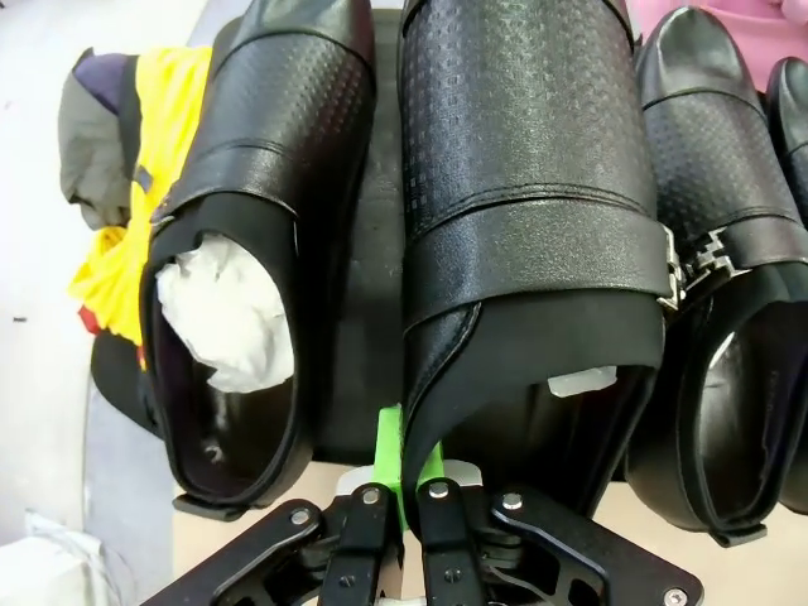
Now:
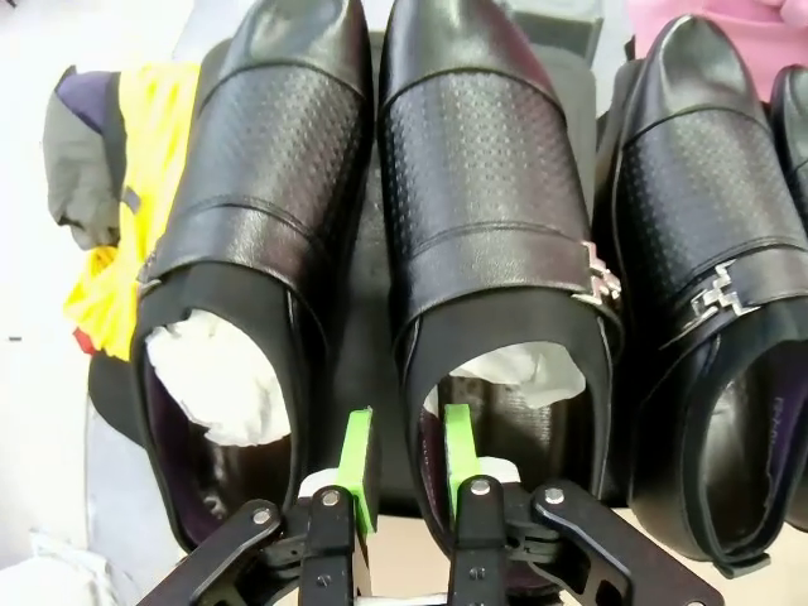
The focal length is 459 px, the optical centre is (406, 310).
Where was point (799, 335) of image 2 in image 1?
[790, 297]
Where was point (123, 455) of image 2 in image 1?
[122, 437]
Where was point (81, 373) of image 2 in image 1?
[84, 353]
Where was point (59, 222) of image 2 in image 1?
[70, 200]
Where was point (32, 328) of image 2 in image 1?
[37, 309]
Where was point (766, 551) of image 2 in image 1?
[763, 521]
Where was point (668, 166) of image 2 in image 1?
[664, 141]
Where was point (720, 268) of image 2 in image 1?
[712, 234]
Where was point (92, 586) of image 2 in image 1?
[85, 568]
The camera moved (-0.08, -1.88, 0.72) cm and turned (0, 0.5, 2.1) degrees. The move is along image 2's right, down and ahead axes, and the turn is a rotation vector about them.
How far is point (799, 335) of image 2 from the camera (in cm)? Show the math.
Match in image 1: (790, 297)
Lens distortion: too large to triangulate
Depth ≈ 11.9 cm
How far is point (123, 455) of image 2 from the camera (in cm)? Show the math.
Match in image 1: (122, 437)
Lens distortion: too large to triangulate
Depth ≈ 120.3 cm
